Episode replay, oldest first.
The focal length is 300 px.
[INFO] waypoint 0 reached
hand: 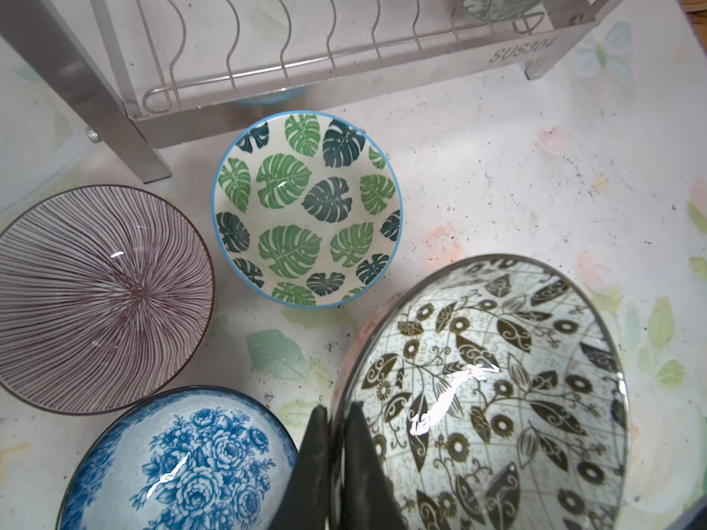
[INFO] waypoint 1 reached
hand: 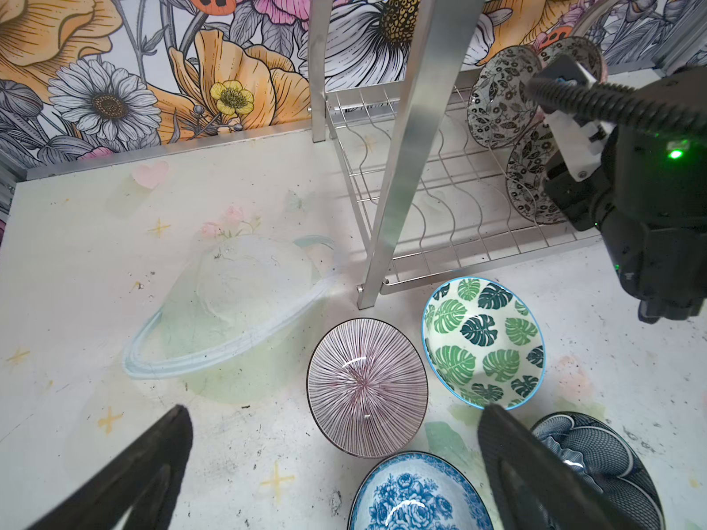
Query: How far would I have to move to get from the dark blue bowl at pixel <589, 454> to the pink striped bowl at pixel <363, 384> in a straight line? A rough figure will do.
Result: ~21 cm
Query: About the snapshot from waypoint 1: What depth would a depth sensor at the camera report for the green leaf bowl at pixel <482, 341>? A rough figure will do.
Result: ~35 cm
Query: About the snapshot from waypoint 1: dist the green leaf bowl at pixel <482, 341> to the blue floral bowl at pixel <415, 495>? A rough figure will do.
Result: ~16 cm
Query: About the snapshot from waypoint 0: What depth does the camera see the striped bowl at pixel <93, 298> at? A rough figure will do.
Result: ~18 cm
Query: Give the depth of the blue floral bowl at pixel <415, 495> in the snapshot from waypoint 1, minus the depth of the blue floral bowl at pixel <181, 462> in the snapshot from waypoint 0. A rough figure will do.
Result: 10 cm
